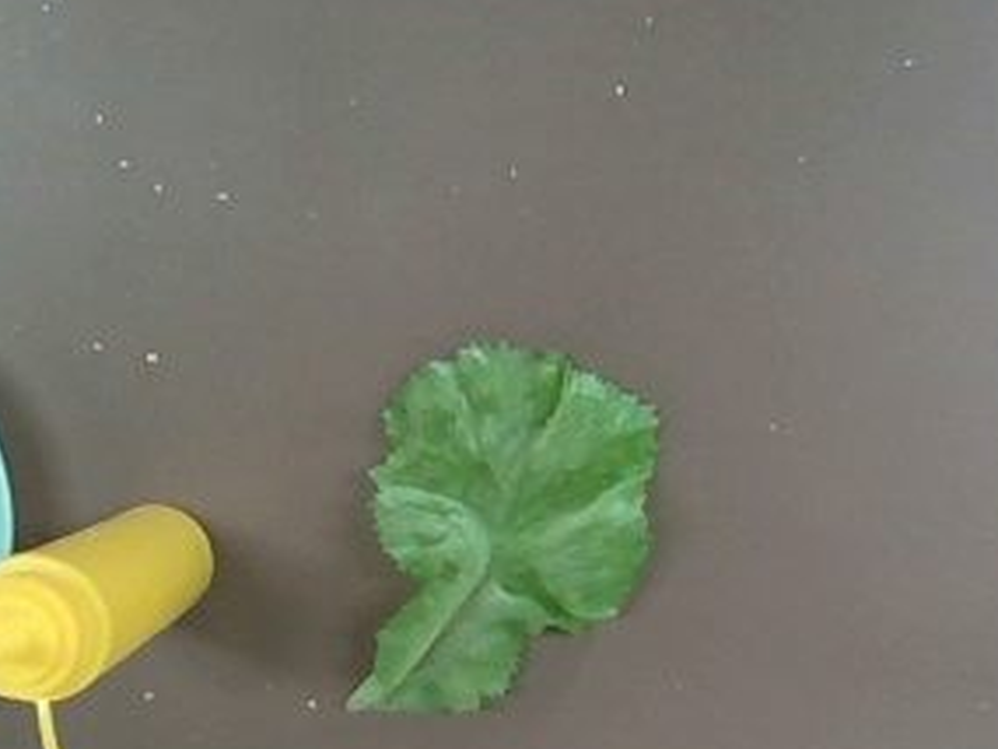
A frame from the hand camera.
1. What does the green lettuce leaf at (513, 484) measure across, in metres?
0.110
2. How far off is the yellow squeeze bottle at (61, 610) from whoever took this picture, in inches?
16.2
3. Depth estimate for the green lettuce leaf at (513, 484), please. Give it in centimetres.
54.7
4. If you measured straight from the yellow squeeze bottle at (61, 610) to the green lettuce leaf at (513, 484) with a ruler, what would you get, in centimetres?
19.5
